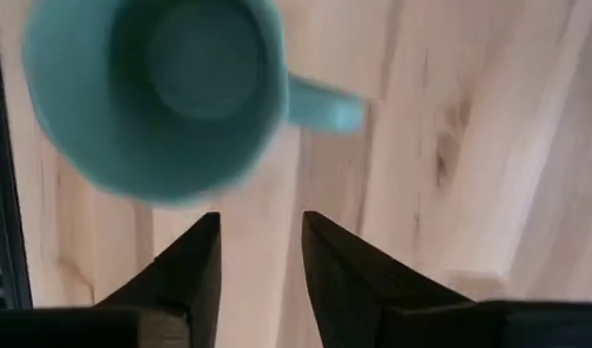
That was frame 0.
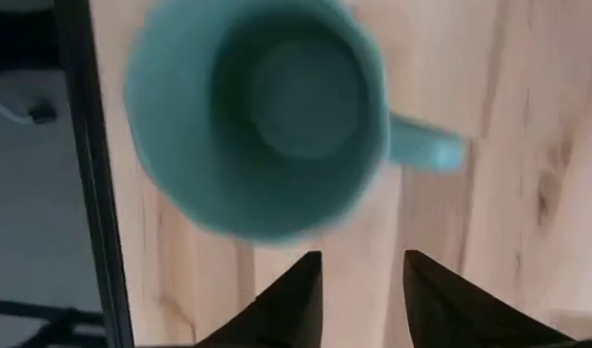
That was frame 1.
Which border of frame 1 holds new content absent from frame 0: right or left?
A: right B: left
B: left
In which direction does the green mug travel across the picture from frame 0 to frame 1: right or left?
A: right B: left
A: right
